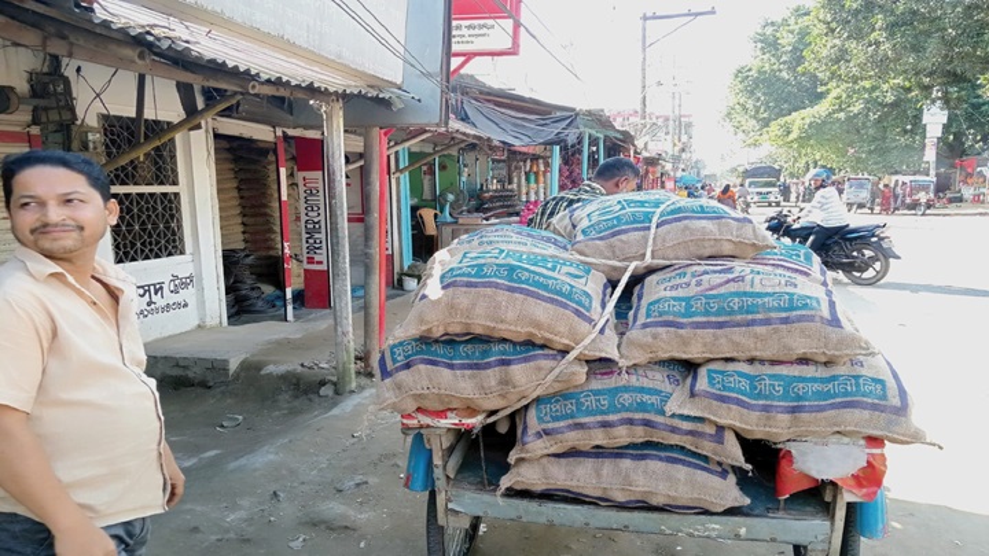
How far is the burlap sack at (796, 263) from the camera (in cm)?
242.0
